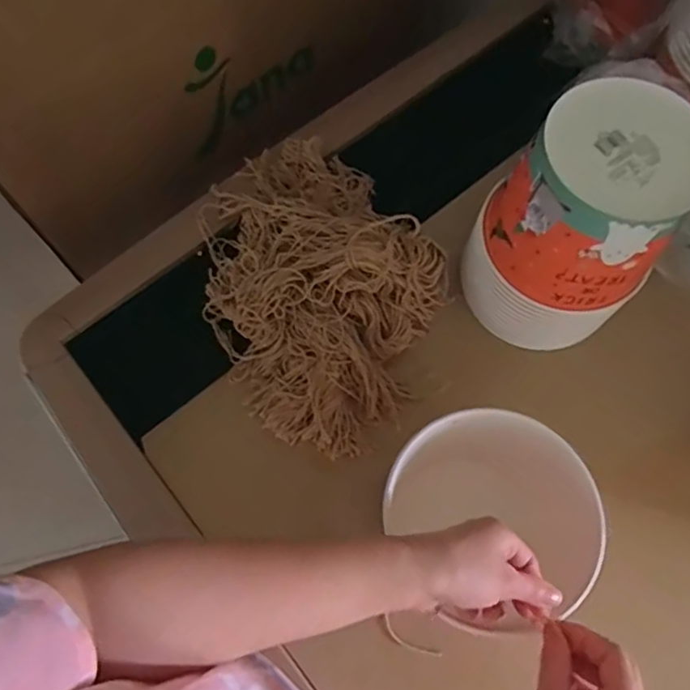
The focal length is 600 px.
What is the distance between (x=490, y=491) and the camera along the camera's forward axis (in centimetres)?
46.7

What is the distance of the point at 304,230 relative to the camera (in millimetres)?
606

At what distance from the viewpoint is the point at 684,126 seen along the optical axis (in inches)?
18.03

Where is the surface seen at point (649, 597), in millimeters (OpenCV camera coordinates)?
(295, 244, 587)

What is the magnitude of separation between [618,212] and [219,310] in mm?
392

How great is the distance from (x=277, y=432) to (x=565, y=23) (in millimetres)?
607

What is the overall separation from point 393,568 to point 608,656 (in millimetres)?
147

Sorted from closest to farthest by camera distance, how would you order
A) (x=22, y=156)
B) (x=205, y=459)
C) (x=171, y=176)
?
(x=205, y=459) < (x=22, y=156) < (x=171, y=176)

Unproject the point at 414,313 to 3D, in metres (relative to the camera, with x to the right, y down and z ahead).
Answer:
(0.071, -0.032, 0.616)

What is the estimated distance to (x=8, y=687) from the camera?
0.258 metres

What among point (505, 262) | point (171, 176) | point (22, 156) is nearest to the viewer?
point (505, 262)

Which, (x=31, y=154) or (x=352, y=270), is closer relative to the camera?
(x=352, y=270)

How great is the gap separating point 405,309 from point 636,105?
0.264 m

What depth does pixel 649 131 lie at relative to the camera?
1.532 feet

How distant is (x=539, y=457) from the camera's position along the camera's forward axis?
18.19 inches

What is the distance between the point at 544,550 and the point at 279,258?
353 mm

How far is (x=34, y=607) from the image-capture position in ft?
0.999

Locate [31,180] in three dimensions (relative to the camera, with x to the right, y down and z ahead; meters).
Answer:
(-0.368, -0.193, 0.699)

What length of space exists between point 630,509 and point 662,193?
1.195 ft

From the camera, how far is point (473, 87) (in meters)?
0.780

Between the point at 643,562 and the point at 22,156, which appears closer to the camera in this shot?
the point at 643,562

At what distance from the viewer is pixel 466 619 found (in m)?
0.429

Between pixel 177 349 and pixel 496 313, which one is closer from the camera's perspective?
pixel 496 313
